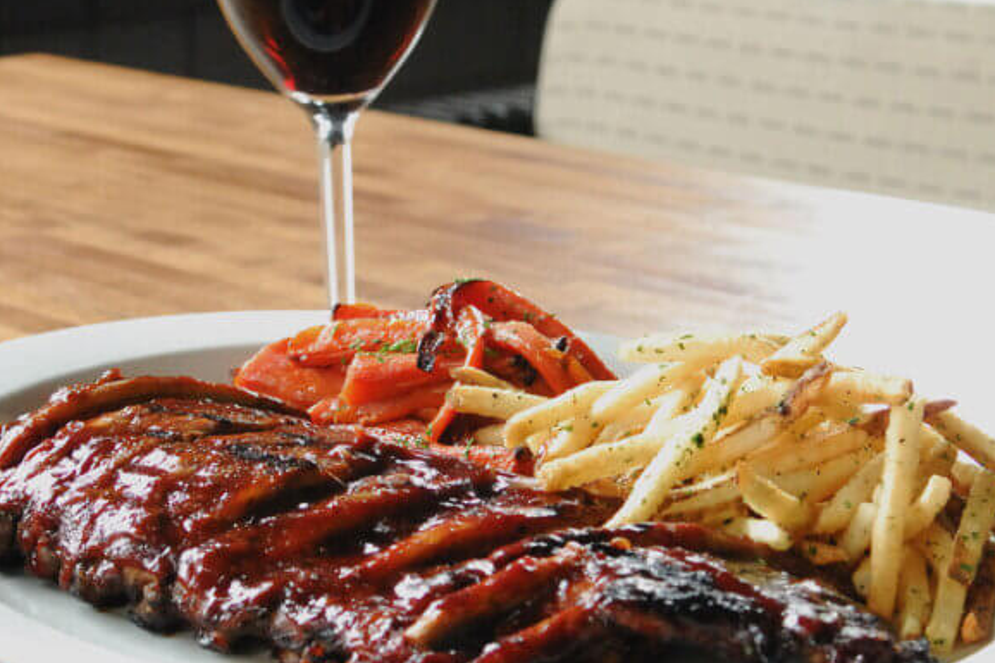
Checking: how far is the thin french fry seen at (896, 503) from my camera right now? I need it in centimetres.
74.6
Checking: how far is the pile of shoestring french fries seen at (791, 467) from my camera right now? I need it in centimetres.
78.3
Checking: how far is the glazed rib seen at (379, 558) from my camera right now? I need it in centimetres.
74.8
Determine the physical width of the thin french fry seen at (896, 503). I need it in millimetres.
7
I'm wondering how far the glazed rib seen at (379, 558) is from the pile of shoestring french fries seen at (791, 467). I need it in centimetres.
11.3
